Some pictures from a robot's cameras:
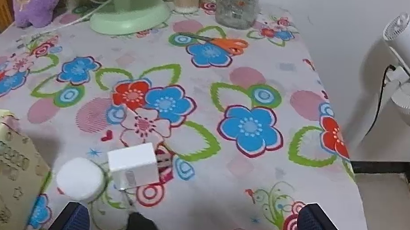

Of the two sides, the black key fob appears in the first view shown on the left.
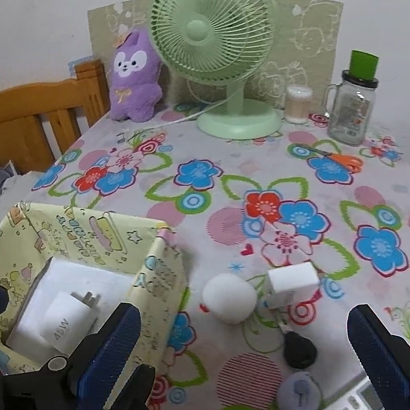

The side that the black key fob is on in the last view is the right.
